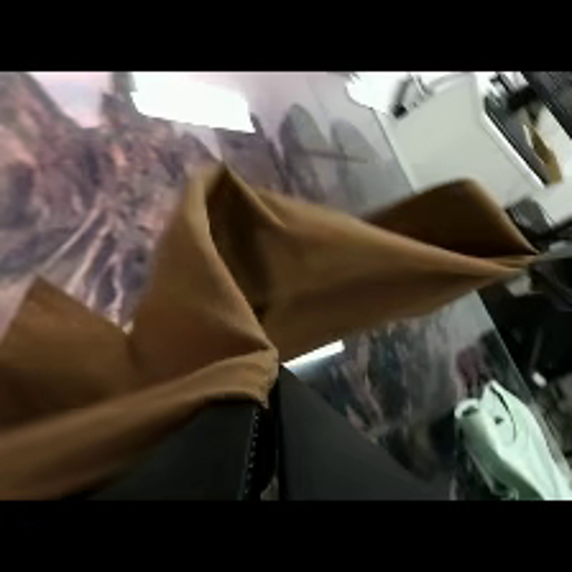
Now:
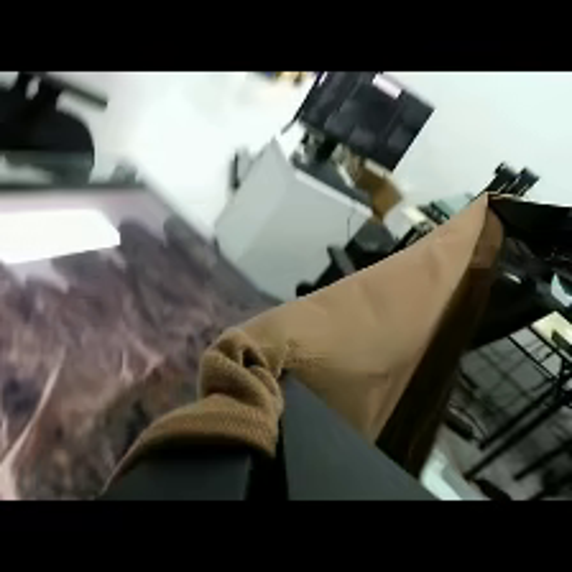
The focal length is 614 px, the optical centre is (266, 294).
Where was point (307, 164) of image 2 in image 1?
[495, 110]
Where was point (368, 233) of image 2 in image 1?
[526, 207]
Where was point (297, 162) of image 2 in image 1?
[489, 102]
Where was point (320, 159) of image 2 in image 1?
[508, 109]
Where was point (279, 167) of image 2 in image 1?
[465, 103]
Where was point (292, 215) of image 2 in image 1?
[459, 160]
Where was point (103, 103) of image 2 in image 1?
out of view
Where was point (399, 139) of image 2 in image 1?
out of view
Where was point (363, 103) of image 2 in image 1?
out of view
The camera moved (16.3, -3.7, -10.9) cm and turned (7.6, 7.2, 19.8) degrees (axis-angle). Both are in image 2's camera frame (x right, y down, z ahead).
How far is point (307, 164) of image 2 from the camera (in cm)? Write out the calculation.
Same point in image 1: (495, 110)
Lens distortion: small
With the camera's turn undone = (495, 110) rotated by (-7.6, -7.2, -19.8) degrees = (349, 150)
Shift in x = 349 - 307 = 42 px
Pixels from centre = 349 - 266 = 83 px
Depth = (focal length * move right - pixels from centre * move ahead) / shift = (614 * 16.3 - 83 * (-10.9)) / 42 = (10008.2 - (-904.7)) / 42 = 10912.9 / 42 = 259.8 cm
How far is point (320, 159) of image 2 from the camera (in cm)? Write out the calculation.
Same point in image 1: (508, 109)
Lens distortion: small
With the camera's turn undone = (508, 109) rotated by (-7.6, -7.2, -19.8) degrees = (360, 145)
Shift in x = 360 - 320 = 40 px
Pixels from centre = 360 - 266 = 94 px
Depth = (focal length * move right - pixels from centre * move ahead) / shift = (614 * 16.3 - 94 * (-10.9)) / 40 = (10008.2 - (-1024.6)) / 40 = 11032.8 / 40 = 275.8 cm
